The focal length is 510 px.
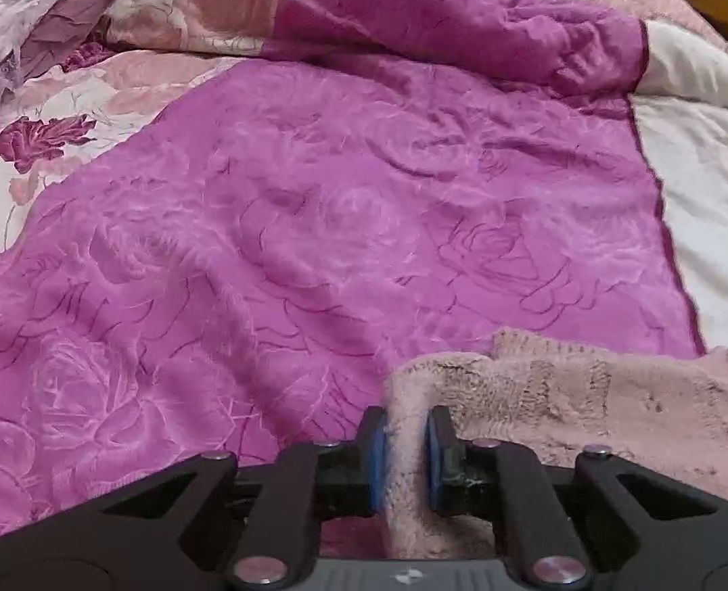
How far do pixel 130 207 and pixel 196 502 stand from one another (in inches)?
9.79

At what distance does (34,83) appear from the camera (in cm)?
41.7

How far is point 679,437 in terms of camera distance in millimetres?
155

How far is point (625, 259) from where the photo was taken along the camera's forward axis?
11.55 inches

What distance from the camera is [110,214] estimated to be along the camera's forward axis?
0.270 m

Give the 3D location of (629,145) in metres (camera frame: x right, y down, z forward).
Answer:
(0.253, -0.147, 0.424)

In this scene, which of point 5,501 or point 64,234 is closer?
point 5,501

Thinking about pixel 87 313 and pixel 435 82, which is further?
pixel 435 82

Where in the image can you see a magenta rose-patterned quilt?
(310, 229)

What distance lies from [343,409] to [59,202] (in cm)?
22.9

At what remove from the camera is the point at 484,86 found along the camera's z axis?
450 millimetres

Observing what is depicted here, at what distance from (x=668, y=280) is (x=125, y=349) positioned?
1.025ft

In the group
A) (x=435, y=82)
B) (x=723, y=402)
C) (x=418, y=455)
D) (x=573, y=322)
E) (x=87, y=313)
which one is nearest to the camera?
(x=418, y=455)

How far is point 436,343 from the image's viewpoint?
0.224 metres

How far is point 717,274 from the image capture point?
0.286 m

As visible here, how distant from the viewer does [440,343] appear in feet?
0.736

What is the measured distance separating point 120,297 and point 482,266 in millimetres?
191

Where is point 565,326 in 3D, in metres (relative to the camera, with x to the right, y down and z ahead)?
(0.102, 0.016, 0.243)
